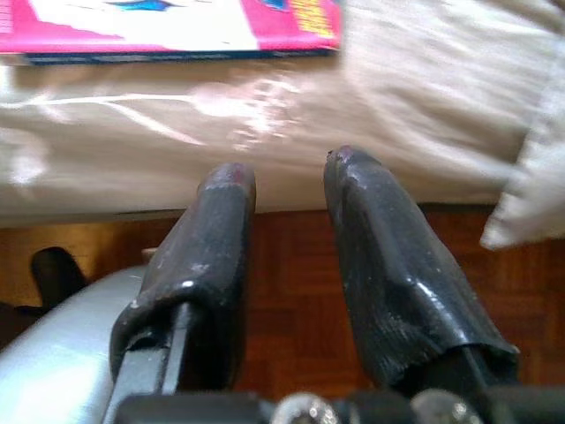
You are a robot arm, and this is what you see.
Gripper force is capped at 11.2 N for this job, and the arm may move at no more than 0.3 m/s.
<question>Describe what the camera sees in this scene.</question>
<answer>Two black, rubbery gripper fingers point towards a shiny beige covered surface. A flat pink, white and blue item rests on that surface at the top left. Reddish-brown flooring shows below, with a rounded silvery shape at the lower left.</answer>
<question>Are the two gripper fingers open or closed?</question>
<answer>Open, with a gap between them</answer>
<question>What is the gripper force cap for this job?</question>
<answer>The gripper force is capped at 11.2 N.</answer>
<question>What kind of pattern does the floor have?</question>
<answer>Wooden parquet blocks</answer>
<question>Depth reading at the point @ x=177, y=26? A rough figure will do.</question>
<answer>9in</answer>
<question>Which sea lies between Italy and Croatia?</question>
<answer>The Adriatic Sea lies between Italy and Croatia.</answer>
